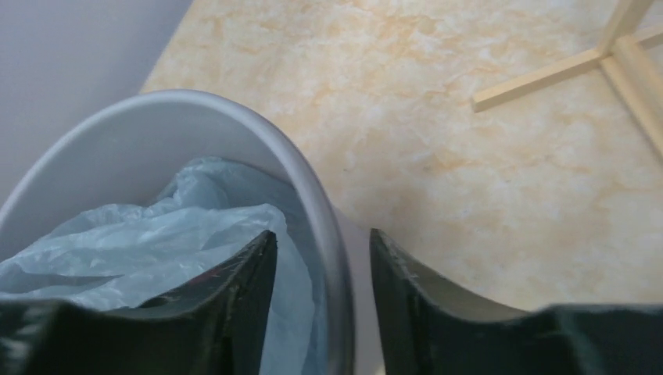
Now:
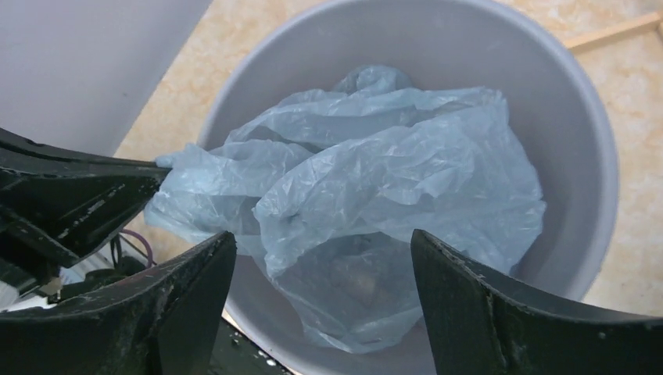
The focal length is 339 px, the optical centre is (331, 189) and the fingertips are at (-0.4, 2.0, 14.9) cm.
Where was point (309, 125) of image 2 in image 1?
[78, 259]
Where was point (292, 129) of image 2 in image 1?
[56, 266]
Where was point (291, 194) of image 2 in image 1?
out of view
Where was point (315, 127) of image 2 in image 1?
[87, 260]
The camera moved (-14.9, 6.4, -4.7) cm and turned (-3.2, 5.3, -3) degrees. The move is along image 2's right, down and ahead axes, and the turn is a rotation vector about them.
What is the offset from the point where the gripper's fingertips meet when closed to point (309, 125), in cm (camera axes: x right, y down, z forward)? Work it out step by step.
In image 1: (78, 259)
Lens distortion: small
With the camera's turn undone = (78, 259) rotated by (3.2, -5.3, 3) degrees = (25, 229)
Parallax in x = 25 - 309 = -284 px
Pixels from centre = 25 - 331 = -306 px
Depth = (focal length * move right - pixels from centre * move ahead) / parallax = (339 * (-14.9) - (-306) * (-4.7)) / (-284) = (-5051.1 - 1438.2) / (-284) = -6489.3 / (-284) = 22.8 cm
Right of the camera = (x - centre x) * depth / focal length = (309 - 331) * 22.8 / 339 = -1.5 cm
Down from the camera = (y - centre y) * depth / focal length = (125 - 189) * 22.8 / 339 = -4.3 cm
Offset = (right, down, depth) - fingertips = (-1.5, -4.3, 22.8) - (-0.4, 2.0, 14.9) = (-1.1, -6.3, 7.9) cm
Between the fingers? no
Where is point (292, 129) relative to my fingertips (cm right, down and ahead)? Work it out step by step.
In image 1: (56, 266)
Lens distortion: small
With the camera's turn undone = (56, 266) rotated by (3.2, -5.3, 3) degrees = (-1, 236)
Parallax in x = -1 - 292 = -293 px
Pixels from centre = -1 - 331 = -332 px
Depth = (focal length * move right - pixels from centre * move ahead) / parallax = (339 * (-14.9) - (-332) * (-4.7)) / (-293) = (-5051.1 - 1560.4) / (-293) = -6611.5 / (-293) = 22.6 cm
Right of the camera = (x - centre x) * depth / focal length = (292 - 331) * 22.6 / 339 = -2.6 cm
Down from the camera = (y - centre y) * depth / focal length = (129 - 189) * 22.6 / 339 = -4.0 cm
Offset = (right, down, depth) - fingertips = (-2.6, -4.0, 22.6) - (-0.4, 2.0, 14.9) = (-2.2, -6.0, 7.7) cm
Between the fingers? no
